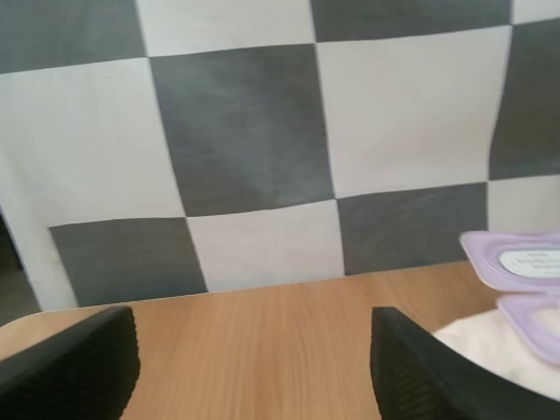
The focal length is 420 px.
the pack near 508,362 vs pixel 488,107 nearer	the pack near 508,362
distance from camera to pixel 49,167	42.4 cm
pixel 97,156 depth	41.4 cm
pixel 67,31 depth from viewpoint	37.5 cm
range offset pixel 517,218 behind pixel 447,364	34.0 cm
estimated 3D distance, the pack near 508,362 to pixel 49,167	42.5 cm
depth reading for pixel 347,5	33.7 cm
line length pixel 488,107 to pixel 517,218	12.9 cm
